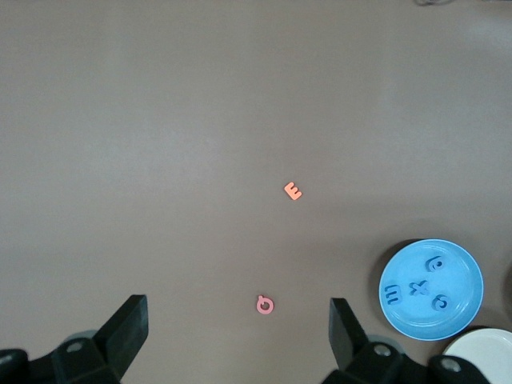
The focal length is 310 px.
The blue plate at (x=466, y=280): how wide?
A) 20 cm
B) 10 cm
A) 20 cm
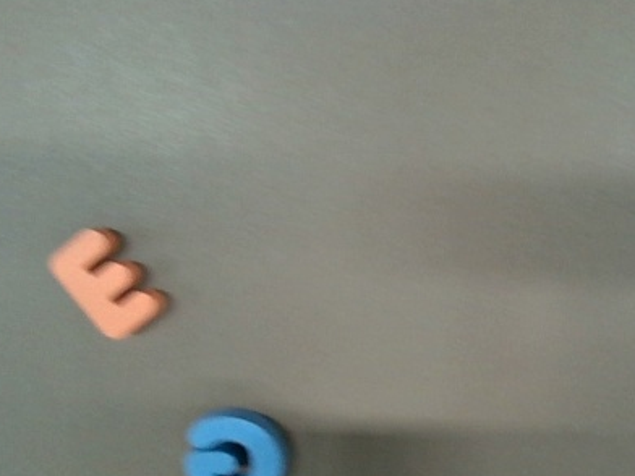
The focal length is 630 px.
The orange letter at (x=109, y=284): how wide?
2 cm
